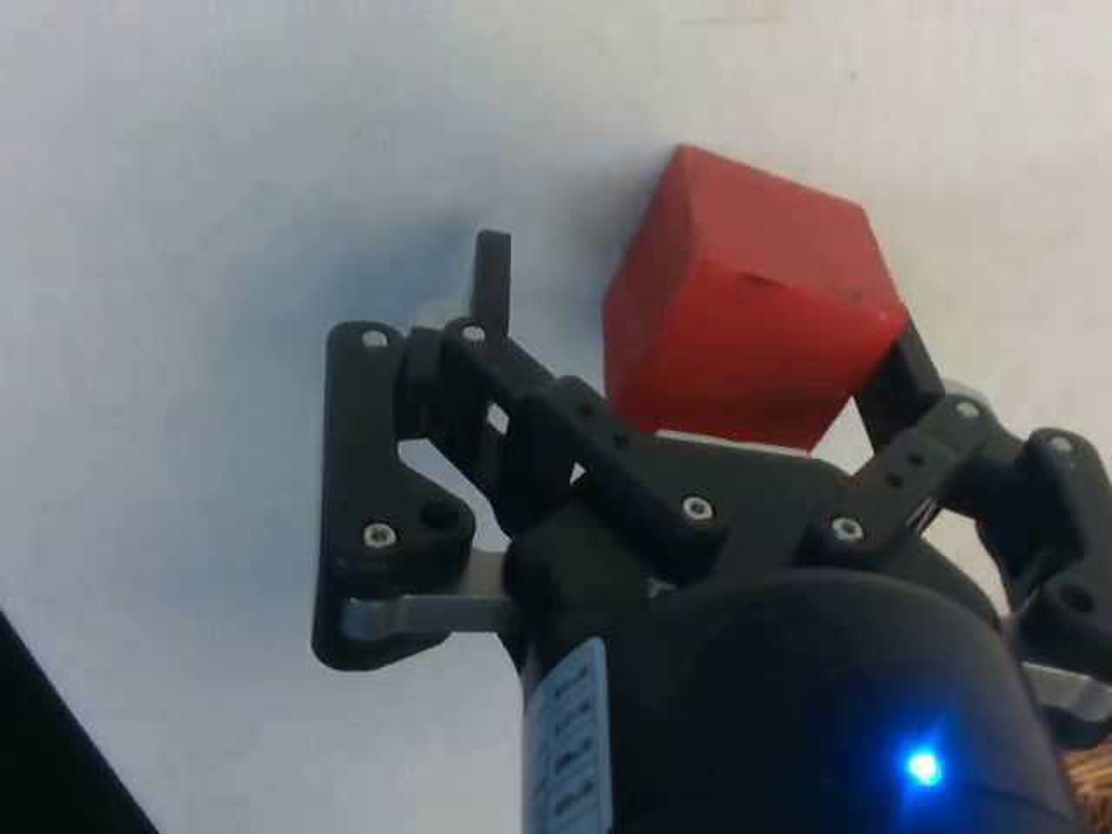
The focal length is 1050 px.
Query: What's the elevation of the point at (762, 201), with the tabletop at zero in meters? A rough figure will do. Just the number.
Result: 0.02
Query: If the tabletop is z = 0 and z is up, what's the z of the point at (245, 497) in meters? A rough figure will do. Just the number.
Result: 0.00
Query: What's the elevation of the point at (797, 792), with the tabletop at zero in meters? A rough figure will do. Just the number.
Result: 0.18
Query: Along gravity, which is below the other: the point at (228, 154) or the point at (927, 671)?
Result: point at (228, 154)
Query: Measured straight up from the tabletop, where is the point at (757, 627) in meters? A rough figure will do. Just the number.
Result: 0.16
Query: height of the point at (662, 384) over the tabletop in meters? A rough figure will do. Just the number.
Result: 0.05
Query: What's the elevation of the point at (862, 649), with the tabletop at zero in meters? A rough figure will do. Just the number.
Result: 0.16
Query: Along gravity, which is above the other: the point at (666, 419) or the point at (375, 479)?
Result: point at (375, 479)
